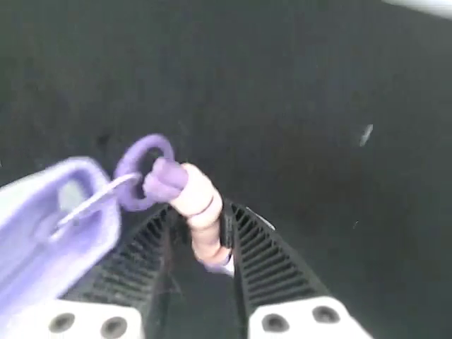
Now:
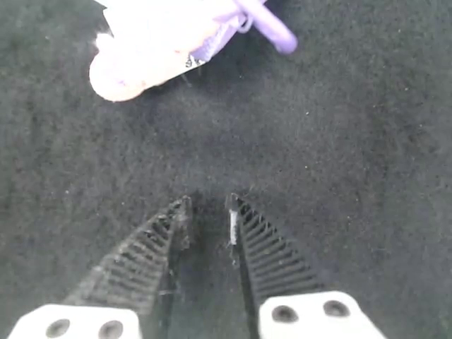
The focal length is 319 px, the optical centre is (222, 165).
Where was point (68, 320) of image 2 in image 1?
on the gripper
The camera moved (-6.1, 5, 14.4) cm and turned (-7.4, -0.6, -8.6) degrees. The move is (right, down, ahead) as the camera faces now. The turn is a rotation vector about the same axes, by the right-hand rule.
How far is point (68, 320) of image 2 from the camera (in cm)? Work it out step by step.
Match in image 1: it moves with the camera, so can't triangulate
Depth ~ 7.2 cm
